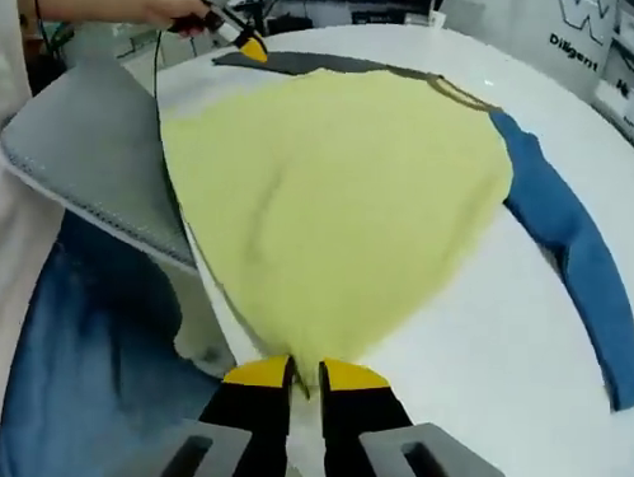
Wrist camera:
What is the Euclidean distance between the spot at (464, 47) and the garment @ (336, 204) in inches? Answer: 32.6 inches
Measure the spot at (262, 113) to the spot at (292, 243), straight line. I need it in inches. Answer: 7.9 inches
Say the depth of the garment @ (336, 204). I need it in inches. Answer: 8.2 inches
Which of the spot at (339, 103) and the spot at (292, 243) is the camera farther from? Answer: the spot at (339, 103)
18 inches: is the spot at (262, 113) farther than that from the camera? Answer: no
